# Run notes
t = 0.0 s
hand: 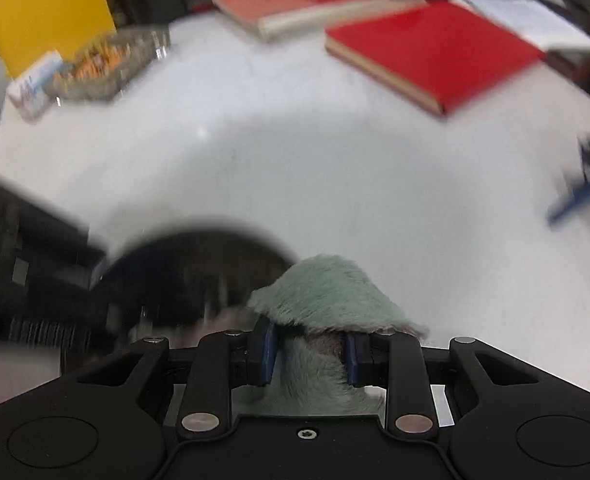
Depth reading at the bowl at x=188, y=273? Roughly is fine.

17cm

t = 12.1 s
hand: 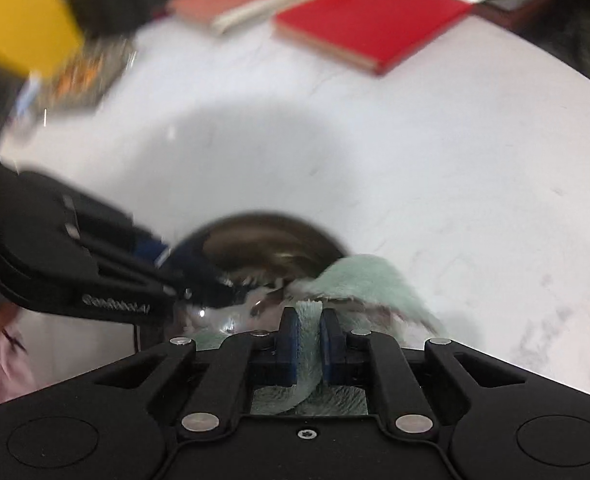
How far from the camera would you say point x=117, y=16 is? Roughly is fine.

46cm

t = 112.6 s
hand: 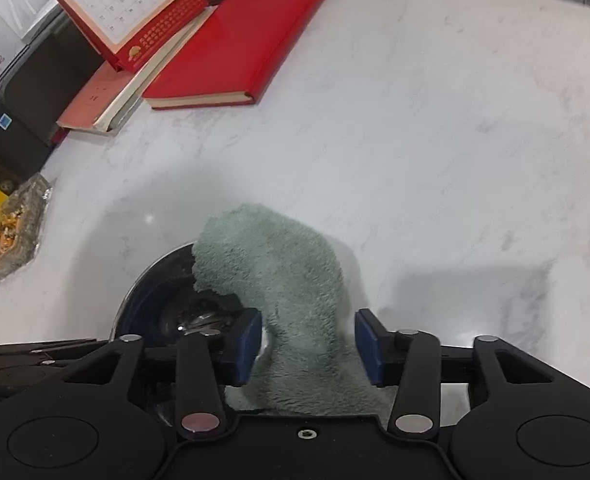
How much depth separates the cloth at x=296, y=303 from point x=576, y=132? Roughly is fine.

7cm

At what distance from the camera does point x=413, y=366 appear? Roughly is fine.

8cm

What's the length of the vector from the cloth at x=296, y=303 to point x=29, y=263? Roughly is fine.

45cm

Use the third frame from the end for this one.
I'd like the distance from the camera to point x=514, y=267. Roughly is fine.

22cm

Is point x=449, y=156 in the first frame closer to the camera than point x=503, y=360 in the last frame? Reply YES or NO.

NO

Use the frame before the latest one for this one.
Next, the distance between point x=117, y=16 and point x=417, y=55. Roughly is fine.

47cm

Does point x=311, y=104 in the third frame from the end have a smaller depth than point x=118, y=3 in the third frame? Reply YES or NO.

YES

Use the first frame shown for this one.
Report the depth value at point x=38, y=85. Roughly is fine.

37cm

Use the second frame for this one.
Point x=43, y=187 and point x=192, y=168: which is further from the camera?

point x=192, y=168

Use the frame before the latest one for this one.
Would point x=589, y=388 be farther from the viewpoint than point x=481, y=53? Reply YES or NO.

NO

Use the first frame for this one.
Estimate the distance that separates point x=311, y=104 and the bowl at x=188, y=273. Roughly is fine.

22cm

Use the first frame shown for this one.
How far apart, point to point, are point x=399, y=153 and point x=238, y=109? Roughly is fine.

16cm

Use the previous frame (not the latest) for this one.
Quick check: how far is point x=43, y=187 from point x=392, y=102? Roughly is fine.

31cm

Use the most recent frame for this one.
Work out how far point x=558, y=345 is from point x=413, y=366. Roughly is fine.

15cm

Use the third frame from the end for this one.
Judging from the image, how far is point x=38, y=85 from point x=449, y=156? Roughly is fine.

50cm

